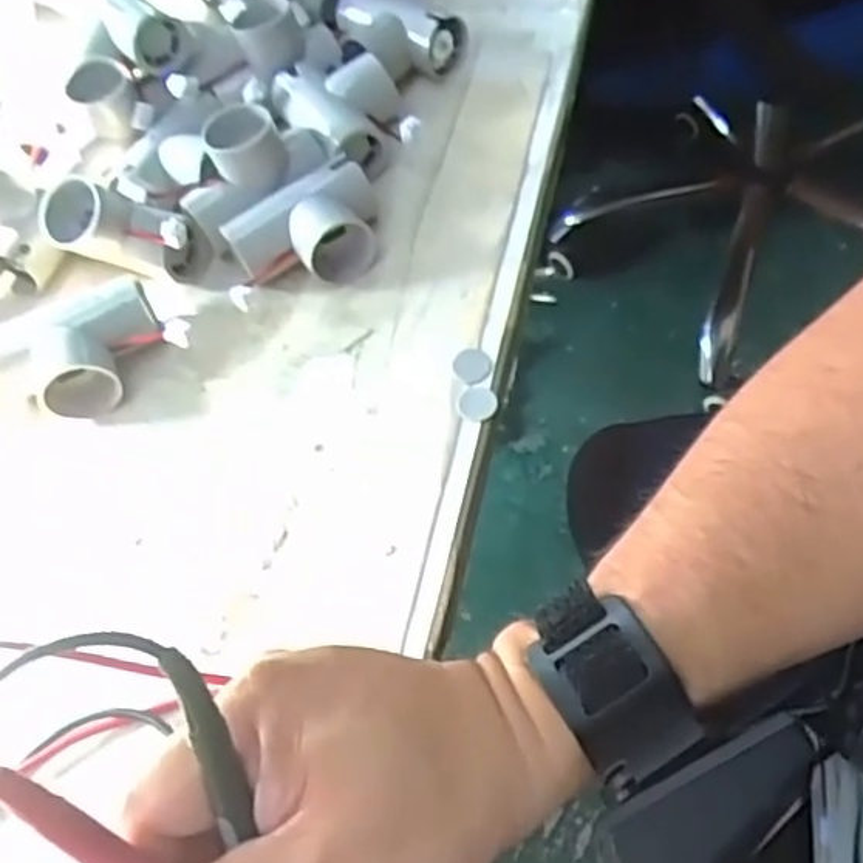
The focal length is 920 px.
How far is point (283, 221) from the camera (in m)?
0.440
